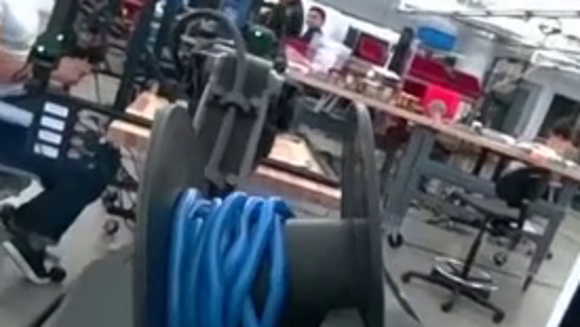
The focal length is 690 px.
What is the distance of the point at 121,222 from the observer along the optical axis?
3408mm

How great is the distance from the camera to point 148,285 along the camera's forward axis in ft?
0.365

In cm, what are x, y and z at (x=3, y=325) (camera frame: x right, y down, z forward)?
(-95.9, 54.5, 223.8)

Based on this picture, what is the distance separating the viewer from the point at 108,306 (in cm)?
21.4

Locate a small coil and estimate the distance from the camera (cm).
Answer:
(220, 311), 11.2 cm

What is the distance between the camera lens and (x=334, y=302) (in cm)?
11.5

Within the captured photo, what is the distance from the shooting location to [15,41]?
2219 mm

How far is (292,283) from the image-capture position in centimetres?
11.7

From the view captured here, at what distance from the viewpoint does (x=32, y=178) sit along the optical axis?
2.277 meters

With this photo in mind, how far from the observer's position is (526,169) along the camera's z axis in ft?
13.833

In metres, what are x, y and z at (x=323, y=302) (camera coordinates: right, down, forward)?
(0.006, 0.024, 0.116)
